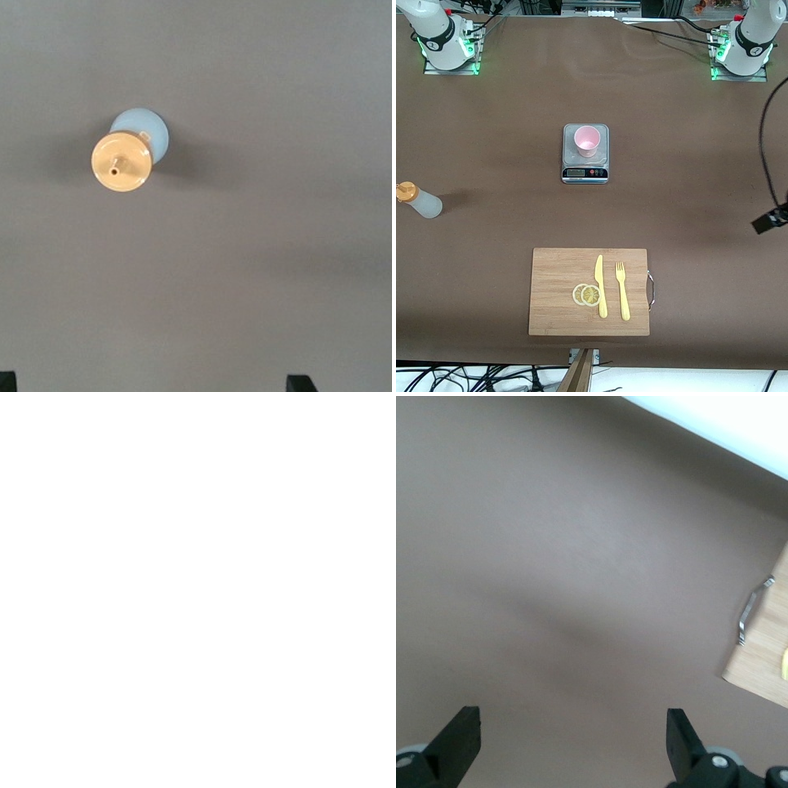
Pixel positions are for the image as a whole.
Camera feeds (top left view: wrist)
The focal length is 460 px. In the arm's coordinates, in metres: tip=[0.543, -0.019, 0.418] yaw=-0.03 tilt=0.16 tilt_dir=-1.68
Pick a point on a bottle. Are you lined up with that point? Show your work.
Bottle: pixel (122, 159)
Spot straight below the gripper: (178, 172)
Offset right in the image: about -0.045 m
Offset up in the image: about 0.041 m
Image right, in the arm's axes = (cos(yaw), sin(yaw)) = (cos(-0.03), sin(-0.03)) = (1.000, -0.030)
Image up, in the arm's axes = (-sin(yaw), cos(yaw)) = (0.030, 1.000)
Move = offset right * image right + offset up * image up = -0.045 * (1.000, -0.030) + 0.041 * (0.030, 1.000) = (-0.044, 0.042) m
Target = tip + move = (0.543, -0.019) + (-0.044, 0.042) = (0.499, 0.023) m
Length of the move = sqrt((-0.044)^2 + 0.042^2) = 0.061 m
Lined up (within 0.02 m)? 0.061 >= 0.02, so no
